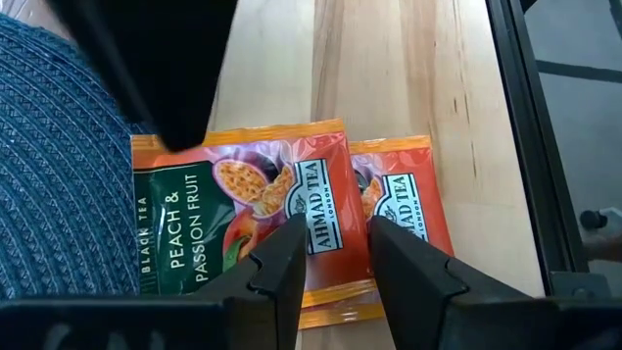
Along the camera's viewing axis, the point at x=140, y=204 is 9.6 cm out.
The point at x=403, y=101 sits 12.3 cm from the camera.
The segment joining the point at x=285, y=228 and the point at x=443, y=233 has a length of 5.2 cm.
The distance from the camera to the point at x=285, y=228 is 9.1 cm.
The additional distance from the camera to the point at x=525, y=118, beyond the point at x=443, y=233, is 2.5 cm.
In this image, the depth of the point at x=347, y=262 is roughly 9.7 cm.
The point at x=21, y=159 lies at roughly 9.7 cm from the camera.
